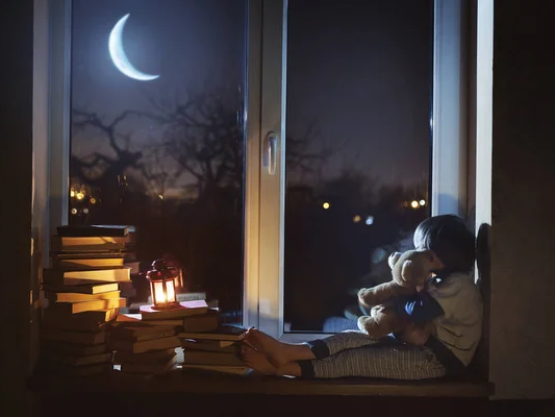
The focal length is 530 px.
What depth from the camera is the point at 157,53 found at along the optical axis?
2.26m

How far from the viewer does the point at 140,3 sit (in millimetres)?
2265

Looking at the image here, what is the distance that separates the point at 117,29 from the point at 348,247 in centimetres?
136

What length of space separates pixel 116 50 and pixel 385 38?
3.81ft

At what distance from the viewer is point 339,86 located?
2.27 m

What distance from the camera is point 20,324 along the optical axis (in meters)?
1.85

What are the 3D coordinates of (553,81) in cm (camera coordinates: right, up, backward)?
(98, 45, -185)

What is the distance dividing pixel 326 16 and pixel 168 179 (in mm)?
982

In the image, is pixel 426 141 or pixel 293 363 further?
pixel 426 141

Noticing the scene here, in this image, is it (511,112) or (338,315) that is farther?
(338,315)

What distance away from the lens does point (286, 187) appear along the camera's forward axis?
225 cm

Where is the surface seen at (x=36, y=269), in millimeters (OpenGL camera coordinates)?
(-877, -222, -1926)

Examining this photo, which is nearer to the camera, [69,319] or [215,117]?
[69,319]

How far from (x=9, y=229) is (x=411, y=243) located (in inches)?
61.6

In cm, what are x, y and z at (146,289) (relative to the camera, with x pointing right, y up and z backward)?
(-56, -35, -226)

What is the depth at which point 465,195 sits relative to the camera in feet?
7.12

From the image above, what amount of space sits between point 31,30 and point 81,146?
0.52 meters

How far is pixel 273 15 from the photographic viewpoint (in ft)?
7.24

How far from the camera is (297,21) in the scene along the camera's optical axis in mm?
2257

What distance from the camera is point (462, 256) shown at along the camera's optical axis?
6.21 ft

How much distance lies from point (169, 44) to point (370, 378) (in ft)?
5.18
